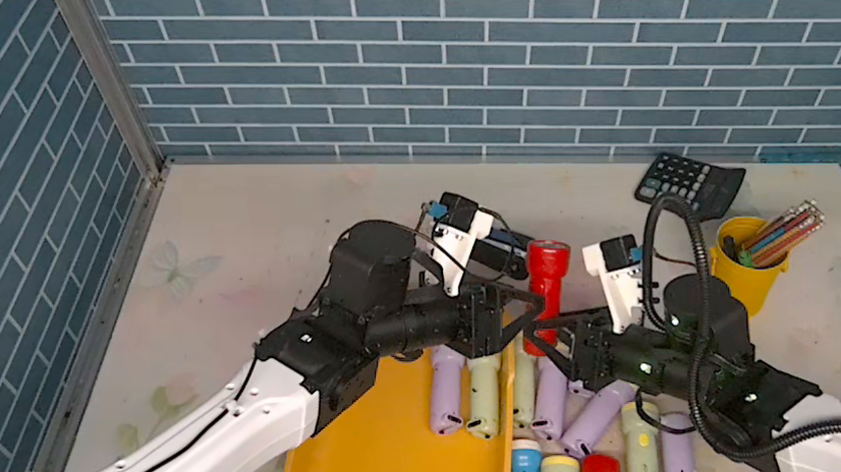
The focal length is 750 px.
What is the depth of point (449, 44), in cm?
111.1
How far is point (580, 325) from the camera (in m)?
0.724
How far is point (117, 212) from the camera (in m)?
1.185
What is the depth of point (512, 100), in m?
1.196
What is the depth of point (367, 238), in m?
0.626
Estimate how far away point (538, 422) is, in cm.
91.7
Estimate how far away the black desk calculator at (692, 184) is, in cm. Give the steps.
Opposite edges: (650, 167), (734, 201)
Actual size ≈ 14.3 cm
Apparent size = √((734 − 650)² + (201 − 167)²) = 91 px
Distance = focal length × actual size ÷ apparent size = 750 × 14.3 ÷ 91 = 117.9 cm
